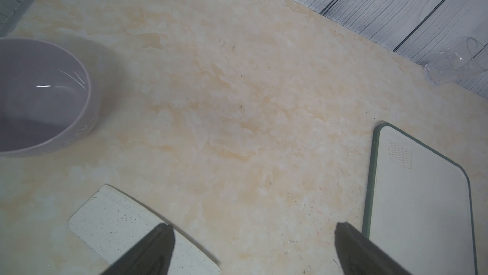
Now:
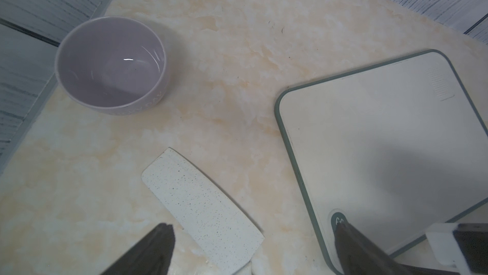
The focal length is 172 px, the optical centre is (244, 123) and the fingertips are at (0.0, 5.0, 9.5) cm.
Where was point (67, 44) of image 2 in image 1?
out of view
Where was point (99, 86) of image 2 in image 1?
[3, 122]
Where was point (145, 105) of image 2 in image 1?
[66, 142]
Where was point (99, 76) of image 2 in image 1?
[1, 109]
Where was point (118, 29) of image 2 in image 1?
[25, 52]
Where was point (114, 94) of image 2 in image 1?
[25, 128]
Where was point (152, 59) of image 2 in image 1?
[76, 83]
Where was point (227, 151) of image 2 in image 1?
[177, 181]
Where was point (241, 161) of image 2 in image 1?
[193, 189]
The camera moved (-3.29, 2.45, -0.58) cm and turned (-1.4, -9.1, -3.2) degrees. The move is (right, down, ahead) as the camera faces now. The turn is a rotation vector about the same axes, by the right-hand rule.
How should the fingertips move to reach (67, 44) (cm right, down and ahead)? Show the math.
Same point in image 1: out of view, so can't triangulate
Depth by eye: about 19.8 cm
Right of the camera: about -20.4 cm
Down from the camera: about -8.5 cm
From the fingertips = (right, down, depth) - fingertips = (-20.4, -8.5, 19.8) - (0.0, 5.0, 9.5) = (-20.4, -13.5, 10.3) cm
Between the fingers? no
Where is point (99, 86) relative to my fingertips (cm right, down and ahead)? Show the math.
Same point in image 1: (3, 122)
Lens distortion: small
With the camera's turn undone = (3, 122) rotated by (1.4, 9.1, 3.2) degrees = (70, 108)
Shift in x = 70 - 99 = -29 px
Pixels from centre = 70 - 244 = -174 px
Depth = (focal length * move right - pixels from centre * move ahead) / shift = (172 * (-3.29) - (-174) * (-0.58)) / (-29) = (-565.88 - 100.92) / (-29) = -666.8 / (-29) = 23.0 cm
Right of the camera: about -19.4 cm
Down from the camera: about -4.6 cm
From the fingertips = (right, down, depth) - fingertips = (-19.4, -4.6, 23.0) - (0.0, 5.0, 9.5) = (-19.4, -9.6, 13.5) cm
Between the fingers? no
